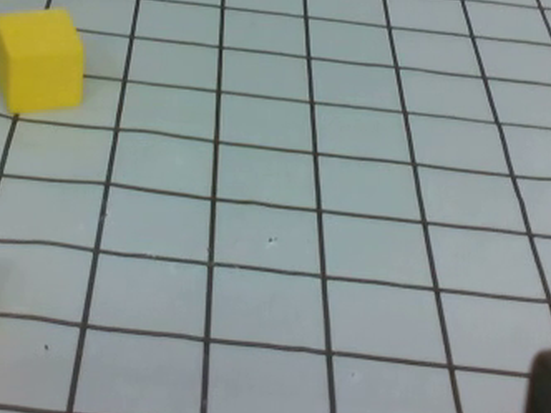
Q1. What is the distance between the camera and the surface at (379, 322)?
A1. around 468 mm

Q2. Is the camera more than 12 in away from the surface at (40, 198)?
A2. yep

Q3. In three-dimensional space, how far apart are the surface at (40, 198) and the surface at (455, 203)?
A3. around 216 mm

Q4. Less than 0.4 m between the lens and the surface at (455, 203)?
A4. nope

